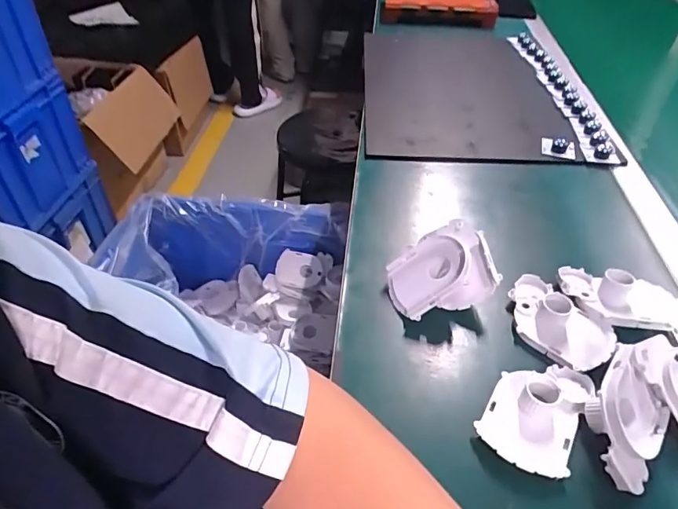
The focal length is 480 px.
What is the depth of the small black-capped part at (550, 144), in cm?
67.2
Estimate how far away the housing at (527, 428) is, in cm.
38.0
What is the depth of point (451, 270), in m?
0.441
